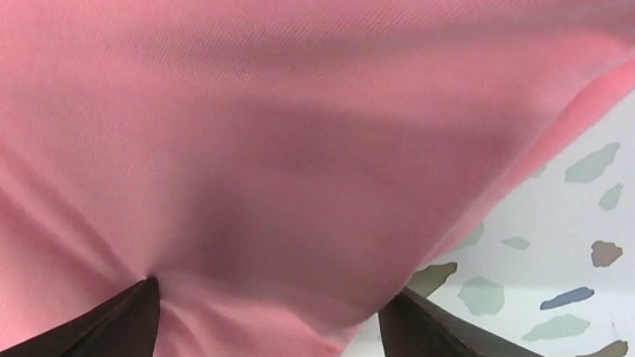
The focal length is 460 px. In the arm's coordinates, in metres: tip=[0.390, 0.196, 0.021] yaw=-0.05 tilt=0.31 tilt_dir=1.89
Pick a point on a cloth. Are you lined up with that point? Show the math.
Cloth: pixel (268, 127)
Going straight down, the gripper lands at: (267, 291)
Offset right in the picture ≈ 0.002 m
Offset up in the picture ≈ 0.058 m
Picture right, in the arm's axes = (cos(yaw), sin(yaw)) = (cos(-0.05), sin(-0.05)) = (0.999, -0.050)
Picture up, in the arm's axes = (-sin(yaw), cos(yaw)) = (0.050, 0.999)
Move = offset right × picture right + offset up × picture up = 0.002 × (0.999, -0.050) + 0.058 × (0.050, 0.999) = (0.005, 0.058) m
Target = tip + move = (0.390, 0.196) + (0.005, 0.058) = (0.395, 0.254) m
Distance to move = √(0.005² + 0.058²) = 0.058 m
Lined up (within 0.02 m)? 0.058 ≥ 0.02, so no
